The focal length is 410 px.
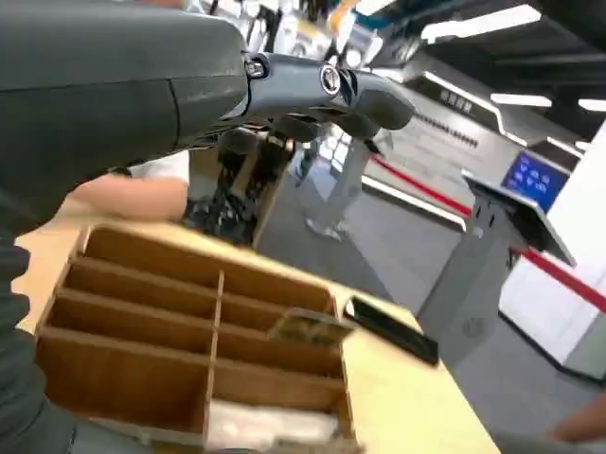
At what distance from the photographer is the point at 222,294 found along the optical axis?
28.6 centimetres

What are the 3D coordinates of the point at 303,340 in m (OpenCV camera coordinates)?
(0.000, 0.079, 0.280)

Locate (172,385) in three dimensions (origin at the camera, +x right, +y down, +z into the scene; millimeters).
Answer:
(-82, 100, 255)

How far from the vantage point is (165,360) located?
0.809ft

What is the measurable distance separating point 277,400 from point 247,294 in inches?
3.13

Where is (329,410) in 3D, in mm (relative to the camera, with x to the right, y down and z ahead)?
(18, 129, 282)

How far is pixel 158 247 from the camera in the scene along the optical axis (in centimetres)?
29.3

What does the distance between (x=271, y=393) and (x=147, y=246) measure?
135 millimetres

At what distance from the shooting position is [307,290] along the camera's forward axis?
317 millimetres

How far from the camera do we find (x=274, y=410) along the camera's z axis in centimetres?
27.1

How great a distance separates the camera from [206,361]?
9.93 inches

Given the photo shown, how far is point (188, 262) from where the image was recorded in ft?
0.978

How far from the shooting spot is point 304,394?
0.894 feet

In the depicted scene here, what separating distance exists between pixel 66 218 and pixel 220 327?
370 millimetres

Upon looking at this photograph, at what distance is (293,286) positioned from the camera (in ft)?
1.030
